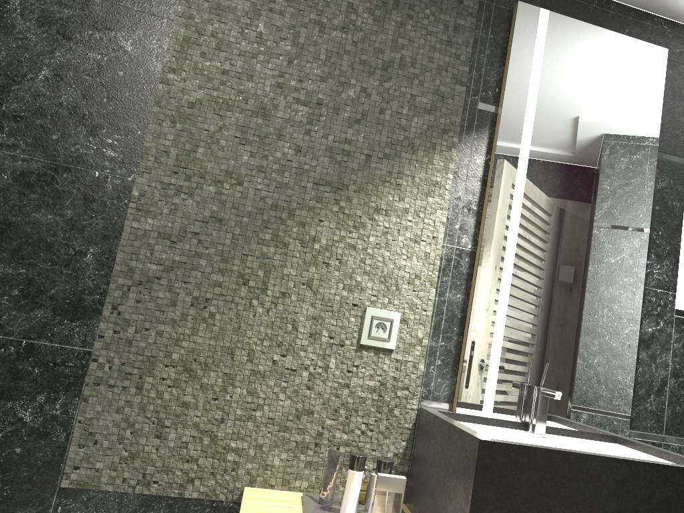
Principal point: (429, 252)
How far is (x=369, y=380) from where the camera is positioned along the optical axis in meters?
1.99

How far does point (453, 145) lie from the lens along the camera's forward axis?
7.13ft

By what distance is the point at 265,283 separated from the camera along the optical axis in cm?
194

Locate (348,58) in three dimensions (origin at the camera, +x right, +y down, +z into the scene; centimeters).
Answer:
(-29, -70, 211)

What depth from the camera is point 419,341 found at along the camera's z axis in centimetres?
205

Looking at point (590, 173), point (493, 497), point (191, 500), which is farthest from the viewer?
point (590, 173)

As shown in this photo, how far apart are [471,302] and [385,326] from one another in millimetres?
319

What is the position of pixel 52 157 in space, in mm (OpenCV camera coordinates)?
(-1181, -295, 1829)

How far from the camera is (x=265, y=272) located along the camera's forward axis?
1946 millimetres

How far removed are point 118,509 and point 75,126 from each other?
1.19 meters

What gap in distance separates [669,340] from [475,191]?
98 centimetres

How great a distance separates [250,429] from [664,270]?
1.66m

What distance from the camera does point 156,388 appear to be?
5.97ft

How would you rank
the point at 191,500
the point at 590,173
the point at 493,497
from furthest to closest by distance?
the point at 590,173 → the point at 191,500 → the point at 493,497

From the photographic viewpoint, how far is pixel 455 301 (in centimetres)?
210

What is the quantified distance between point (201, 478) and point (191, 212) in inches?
33.2

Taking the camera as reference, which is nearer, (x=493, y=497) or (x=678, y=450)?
(x=493, y=497)

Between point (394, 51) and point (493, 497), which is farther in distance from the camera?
point (394, 51)

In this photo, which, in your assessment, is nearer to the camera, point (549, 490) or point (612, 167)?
point (549, 490)

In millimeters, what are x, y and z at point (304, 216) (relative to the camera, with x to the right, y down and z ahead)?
(-427, -124, 2002)

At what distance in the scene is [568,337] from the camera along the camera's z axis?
2.15 metres

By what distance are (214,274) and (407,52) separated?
1061mm

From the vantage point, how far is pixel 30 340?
175 centimetres
